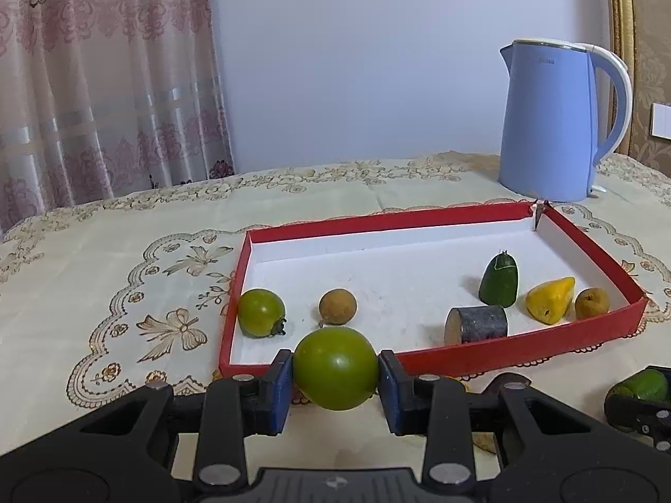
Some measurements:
Q: To get the yellow fruit located at (547, 300) sliding away from the green lime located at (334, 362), which side of it do I hit, right or left, camera view?
A. right B. left
A: B.
Q: If the yellow fruit located at (547, 300) is struck on the side facing away from the green lime, which way does it get knocked from the camera's view, left or right?
A. left B. right
A: A.
